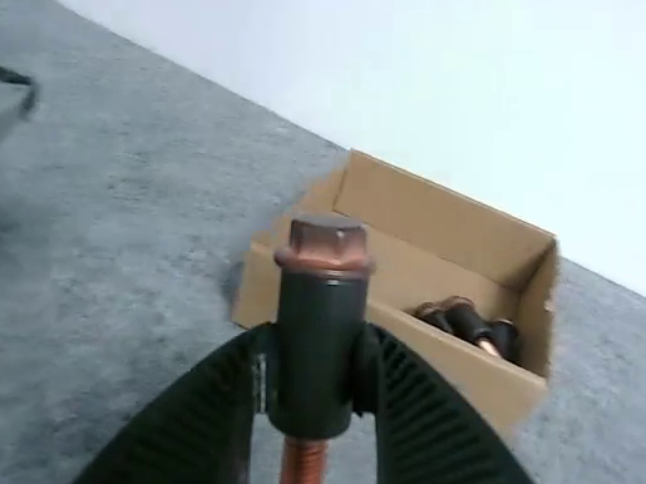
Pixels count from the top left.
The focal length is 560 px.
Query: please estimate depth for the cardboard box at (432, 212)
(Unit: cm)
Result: The depth of the cardboard box at (432, 212) is 38.4 cm.
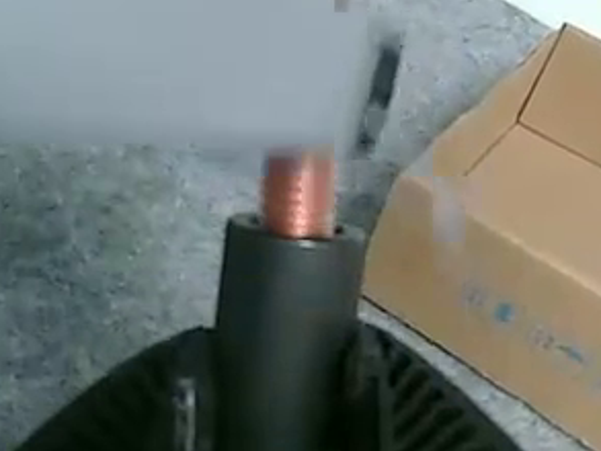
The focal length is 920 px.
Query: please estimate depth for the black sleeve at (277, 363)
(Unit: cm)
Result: The depth of the black sleeve at (277, 363) is 11.0 cm.
